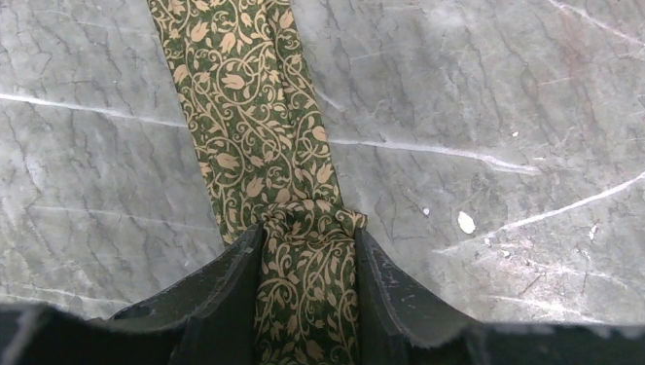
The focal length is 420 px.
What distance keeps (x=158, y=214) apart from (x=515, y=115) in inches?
5.65

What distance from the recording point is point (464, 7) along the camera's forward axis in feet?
0.528

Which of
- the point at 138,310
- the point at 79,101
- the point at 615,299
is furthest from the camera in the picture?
the point at 79,101

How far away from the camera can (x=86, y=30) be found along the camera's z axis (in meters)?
0.174

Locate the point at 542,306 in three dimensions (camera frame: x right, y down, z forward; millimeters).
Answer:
(82, 46, 152)

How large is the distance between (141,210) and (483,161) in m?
0.134

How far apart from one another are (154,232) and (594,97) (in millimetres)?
177

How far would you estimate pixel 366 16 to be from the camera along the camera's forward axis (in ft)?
0.538

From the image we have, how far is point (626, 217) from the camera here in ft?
0.497

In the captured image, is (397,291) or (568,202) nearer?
(397,291)

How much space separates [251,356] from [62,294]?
10.1cm

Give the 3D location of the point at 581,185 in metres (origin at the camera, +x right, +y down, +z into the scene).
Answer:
(0.097, 0.001, 0.153)

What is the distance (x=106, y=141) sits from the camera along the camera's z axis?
0.171m

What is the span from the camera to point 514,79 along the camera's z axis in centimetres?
15.8

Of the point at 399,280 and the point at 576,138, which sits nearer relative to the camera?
the point at 399,280

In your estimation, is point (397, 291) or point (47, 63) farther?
point (47, 63)

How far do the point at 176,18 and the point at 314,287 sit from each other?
0.381 feet

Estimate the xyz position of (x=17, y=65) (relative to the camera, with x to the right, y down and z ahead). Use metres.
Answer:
(-0.127, -0.048, 0.176)

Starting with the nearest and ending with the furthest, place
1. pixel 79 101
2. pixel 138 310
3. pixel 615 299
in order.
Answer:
pixel 138 310 → pixel 615 299 → pixel 79 101

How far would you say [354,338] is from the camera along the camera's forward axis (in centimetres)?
12.3

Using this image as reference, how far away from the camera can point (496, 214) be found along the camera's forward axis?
15.6 cm

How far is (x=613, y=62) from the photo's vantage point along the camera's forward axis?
0.155m

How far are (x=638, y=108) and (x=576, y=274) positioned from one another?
66 mm
